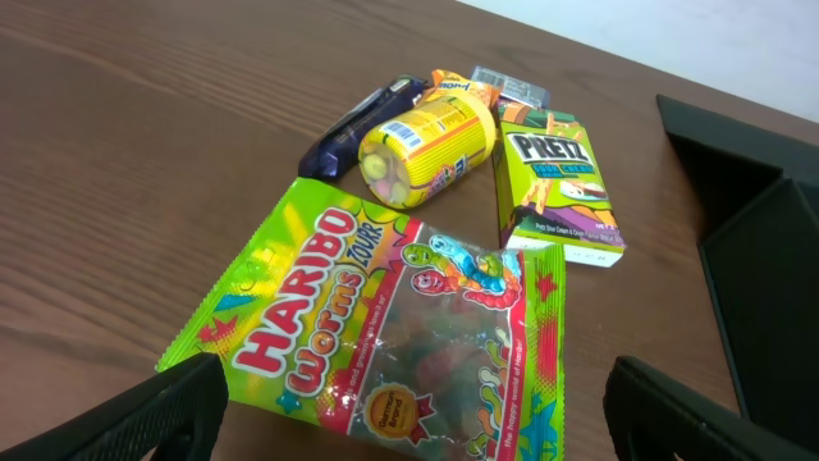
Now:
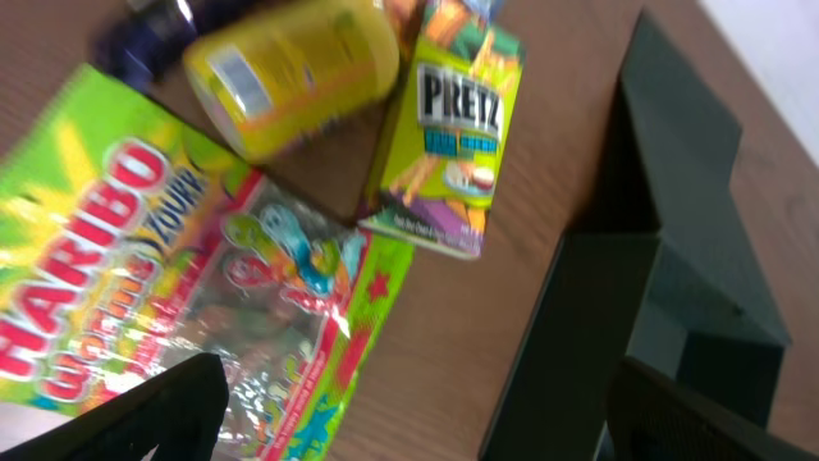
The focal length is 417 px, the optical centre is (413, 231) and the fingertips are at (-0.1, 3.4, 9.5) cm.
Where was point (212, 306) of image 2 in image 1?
[410, 306]
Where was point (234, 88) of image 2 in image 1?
[399, 136]
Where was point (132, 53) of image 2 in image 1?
[330, 152]
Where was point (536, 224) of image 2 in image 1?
[666, 240]
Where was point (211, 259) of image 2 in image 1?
[400, 274]
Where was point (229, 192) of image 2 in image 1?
[400, 232]
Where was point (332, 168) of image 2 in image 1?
[469, 218]
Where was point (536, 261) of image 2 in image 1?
[687, 270]
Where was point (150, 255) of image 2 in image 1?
[356, 271]
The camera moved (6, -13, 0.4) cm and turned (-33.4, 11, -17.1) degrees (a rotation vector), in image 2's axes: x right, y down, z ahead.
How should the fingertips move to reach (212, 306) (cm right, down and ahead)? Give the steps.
In image 1: (410, 306)
Lens distortion: small
With the camera's turn undone = (410, 306) rotated by (33.4, -11, 17.1) degrees = (340, 36)
Shift in y = 36 - 306 = -270 px
Pixels from centre = 36 - 231 = -195 px
Depth = (focal length * move down - pixels from centre * move ahead) / shift = (417 * (-13) - (-195) * 0.4) / (-270) = (-5421 - (-78)) / (-270) = -5343 / (-270) = 19.8 cm
Right of the camera = (x - centre x) * depth / focal length = (212 - 413) * 19.8 / 417 = -9.5 cm
Down from the camera = (y - centre y) * depth / focal length = (306 - 231) * 19.8 / 417 = 3.6 cm
From the fingertips = (right, down, depth) - fingertips = (-9.5, 3.6, 19.8) - (-0.1, 3.4, 9.5) = (-9.4, 0.2, 10.3) cm
Between the fingers? no
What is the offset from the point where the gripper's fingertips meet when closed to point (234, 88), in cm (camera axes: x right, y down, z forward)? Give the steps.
In image 1: (399, 136)
Lens distortion: small
With the camera's turn undone = (399, 136) rotated by (33.4, -11, 17.1) degrees = (383, -223)
Shift in y = -223 - 88 = -311 px
Pixels from centre = -223 - 231 = -454 px
Depth = (focal length * move down - pixels from centre * move ahead) / shift = (417 * (-13) - (-454) * 0.4) / (-311) = (-5421 - (-181.6)) / (-311) = -5239.4 / (-311) = 16.8 cm
Right of the camera = (x - centre x) * depth / focal length = (234 - 413) * 16.8 / 417 = -7.2 cm
Down from the camera = (y - centre y) * depth / focal length = (88 - 231) * 16.8 / 417 = -5.8 cm
From the fingertips = (right, down, depth) - fingertips = (-7.2, -5.8, 16.8) - (-0.1, 3.4, 9.5) = (-7.1, -9.2, 7.3) cm
Between the fingers? no
